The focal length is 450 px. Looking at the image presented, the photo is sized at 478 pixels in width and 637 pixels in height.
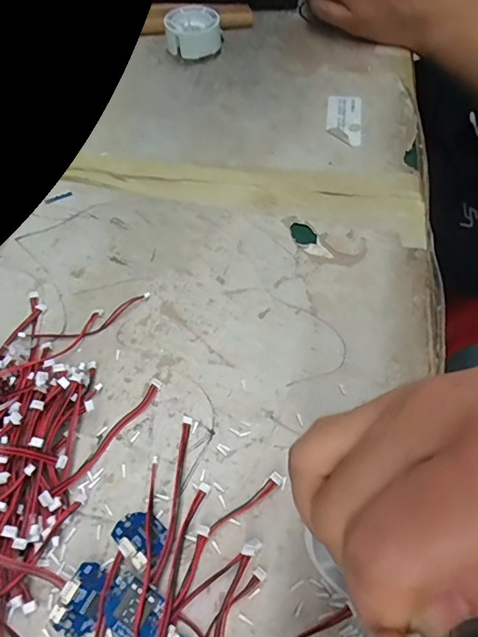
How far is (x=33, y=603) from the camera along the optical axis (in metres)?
0.207

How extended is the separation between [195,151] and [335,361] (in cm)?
22.3

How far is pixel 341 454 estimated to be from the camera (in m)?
0.129

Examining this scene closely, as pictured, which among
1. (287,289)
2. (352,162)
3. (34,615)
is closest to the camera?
(34,615)

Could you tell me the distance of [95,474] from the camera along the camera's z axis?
240 mm

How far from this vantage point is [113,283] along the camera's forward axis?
311mm

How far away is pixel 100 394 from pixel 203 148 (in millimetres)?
230

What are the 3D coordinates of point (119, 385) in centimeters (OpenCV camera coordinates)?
(-7.1, 4.0, 26.8)

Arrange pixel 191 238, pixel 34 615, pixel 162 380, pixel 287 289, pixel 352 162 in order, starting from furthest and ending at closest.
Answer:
pixel 352 162, pixel 191 238, pixel 287 289, pixel 162 380, pixel 34 615

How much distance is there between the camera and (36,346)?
0.916 ft

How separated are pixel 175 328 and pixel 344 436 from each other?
0.174m

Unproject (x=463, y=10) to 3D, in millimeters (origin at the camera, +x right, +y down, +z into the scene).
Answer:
(197, -271, 400)

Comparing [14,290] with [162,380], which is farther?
[14,290]

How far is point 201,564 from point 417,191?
0.294 m

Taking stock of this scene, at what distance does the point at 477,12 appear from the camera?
397 mm

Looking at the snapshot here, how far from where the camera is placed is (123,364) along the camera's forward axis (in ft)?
0.903

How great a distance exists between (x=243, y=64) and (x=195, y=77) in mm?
55

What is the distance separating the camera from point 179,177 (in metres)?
0.365

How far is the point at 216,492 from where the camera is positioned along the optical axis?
23.3 centimetres

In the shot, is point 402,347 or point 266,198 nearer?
point 402,347

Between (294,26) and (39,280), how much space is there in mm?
398

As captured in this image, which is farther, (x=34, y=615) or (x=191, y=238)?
(x=191, y=238)

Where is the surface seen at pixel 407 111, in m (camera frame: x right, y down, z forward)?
(0.148, -0.182, 0.401)
